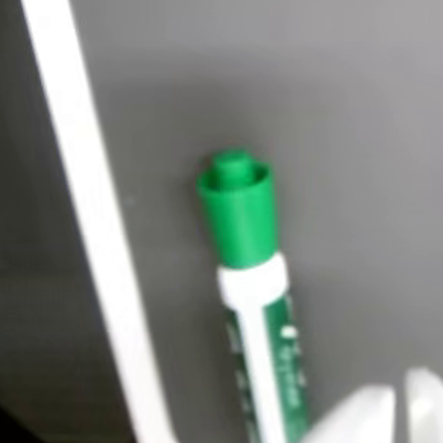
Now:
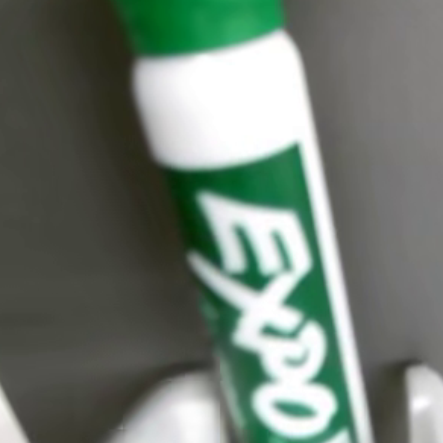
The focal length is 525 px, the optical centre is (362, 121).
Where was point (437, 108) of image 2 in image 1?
[406, 276]
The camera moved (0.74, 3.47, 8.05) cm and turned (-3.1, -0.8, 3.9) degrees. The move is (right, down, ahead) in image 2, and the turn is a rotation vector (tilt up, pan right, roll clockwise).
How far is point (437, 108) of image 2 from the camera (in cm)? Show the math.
Match in image 1: (406, 276)
Lens distortion: small
Without the rotation = (406, 276) rotated by (3.1, 0.8, -3.9) degrees = (422, 242)
Parallax in y = 242 - 108 = 134 px
Pixels from centre = 242 - 121 = 121 px
Depth = (focal length · move down - pixels from centre · move ahead) / parallax = (525 · 3.47 - 121 · 8.05) / 134 = (1821.75 - 974.05) / 134 = 847.7 / 134 = 6.3 cm
